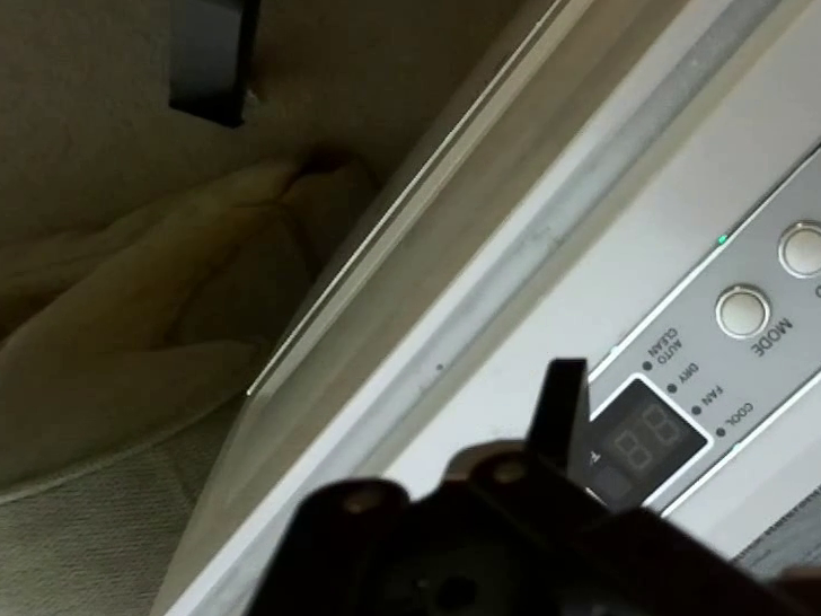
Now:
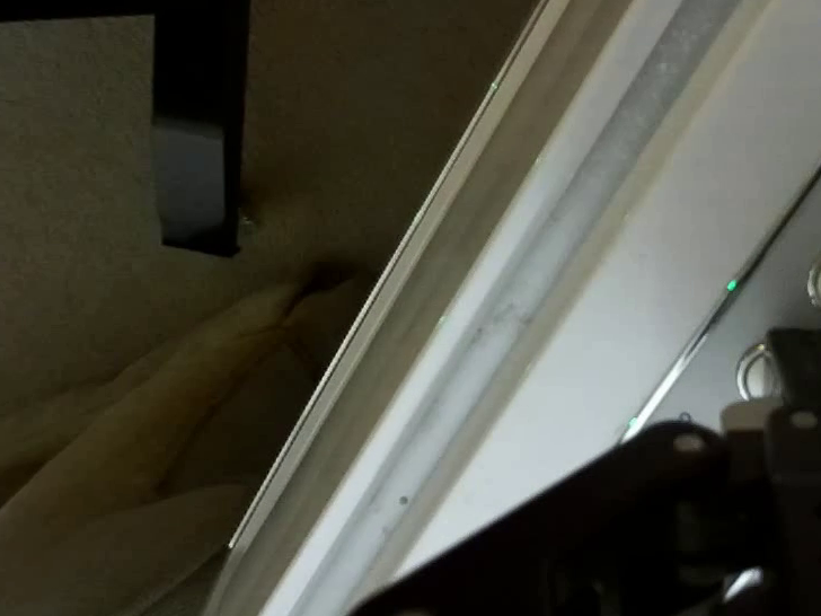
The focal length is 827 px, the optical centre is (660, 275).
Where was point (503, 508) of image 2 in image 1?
[522, 381]
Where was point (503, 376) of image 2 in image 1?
[535, 282]
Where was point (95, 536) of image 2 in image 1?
[114, 370]
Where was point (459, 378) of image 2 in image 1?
[498, 278]
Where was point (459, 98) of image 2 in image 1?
[473, 6]
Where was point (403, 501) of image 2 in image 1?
[438, 368]
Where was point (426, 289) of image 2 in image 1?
[473, 203]
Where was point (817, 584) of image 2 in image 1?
on the gripper
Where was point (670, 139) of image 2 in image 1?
[692, 123]
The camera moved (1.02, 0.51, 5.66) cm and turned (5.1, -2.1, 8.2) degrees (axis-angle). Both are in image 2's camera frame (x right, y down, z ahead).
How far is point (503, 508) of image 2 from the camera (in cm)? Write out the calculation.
In image 1: (522, 381)
Lens distortion: small
Without the rotation = (522, 381) rotated by (-5.1, 2.1, -8.2) degrees = (573, 473)
Parallax in x = 573 - 503 = 70 px
Pixels from centre = 573 - 660 = -87 px
Depth = (focal length · move right - pixels from centre · move ahead) / parallax = (827 · 1.02 - (-87) · 5.66) / 70 = (843.54 - (-492.42)) / 70 = 1335.96 / 70 = 19.1 cm
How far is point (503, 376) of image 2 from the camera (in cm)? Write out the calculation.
In image 1: (535, 282)
Lens distortion: small
Without the rotation = (535, 282) rotated by (-5.1, 2.1, -8.2) degrees = (573, 371)
Parallax in x = 573 - 503 = 70 px
Pixels from centre = 573 - 660 = -87 px
Depth = (focal length · move right - pixels from centre · move ahead) / parallax = (827 · 1.02 - (-87) · 5.66) / 70 = (843.54 - (-492.42)) / 70 = 1335.96 / 70 = 19.1 cm
